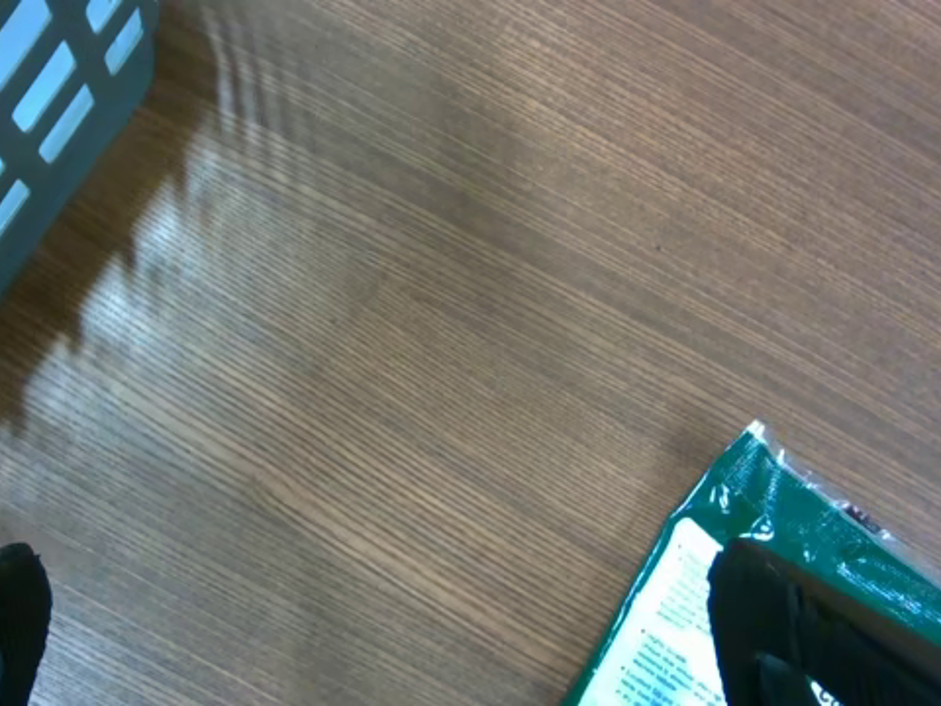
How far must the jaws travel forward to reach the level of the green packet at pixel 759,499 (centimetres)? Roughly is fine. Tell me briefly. 13 cm or so.
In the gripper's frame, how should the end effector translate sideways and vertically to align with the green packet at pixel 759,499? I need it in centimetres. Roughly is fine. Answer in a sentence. The gripper should go 15 cm to the right and 9 cm down.
